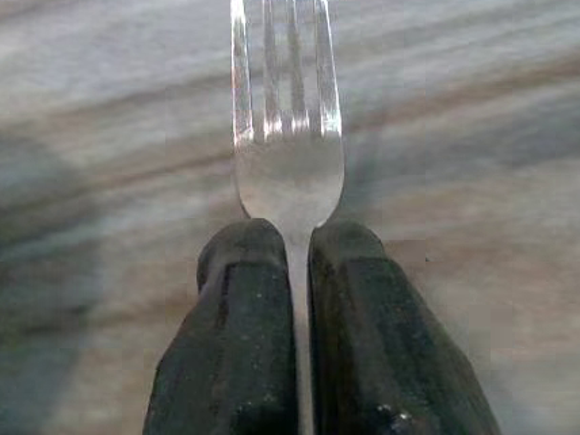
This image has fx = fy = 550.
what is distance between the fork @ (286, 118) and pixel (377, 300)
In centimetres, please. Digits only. 7.6
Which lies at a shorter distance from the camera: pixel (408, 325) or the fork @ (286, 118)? pixel (408, 325)
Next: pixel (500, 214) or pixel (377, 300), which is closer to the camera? pixel (377, 300)
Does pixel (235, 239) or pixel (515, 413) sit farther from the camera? pixel (235, 239)
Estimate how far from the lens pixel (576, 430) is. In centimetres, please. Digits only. 8.1
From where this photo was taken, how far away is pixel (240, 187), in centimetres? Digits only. 12.9
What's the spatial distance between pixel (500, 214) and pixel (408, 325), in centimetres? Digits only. 4.9
